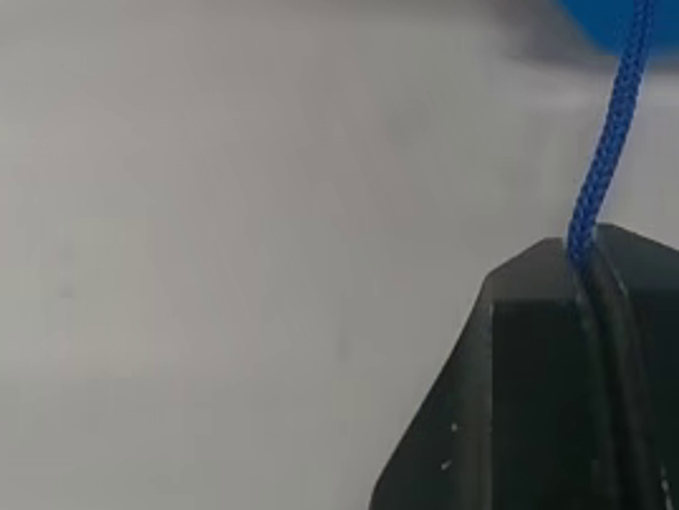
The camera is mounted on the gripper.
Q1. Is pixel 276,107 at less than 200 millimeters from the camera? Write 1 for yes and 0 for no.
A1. 1

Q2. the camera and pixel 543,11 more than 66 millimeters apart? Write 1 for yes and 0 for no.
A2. 1

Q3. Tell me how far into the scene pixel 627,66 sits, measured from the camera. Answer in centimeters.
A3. approx. 10.5 centimeters

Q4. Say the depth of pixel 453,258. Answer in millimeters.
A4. approx. 105 millimeters

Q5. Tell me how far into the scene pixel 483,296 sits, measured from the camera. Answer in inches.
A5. approx. 3.2 inches

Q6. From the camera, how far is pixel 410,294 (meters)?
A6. approx. 0.103 meters

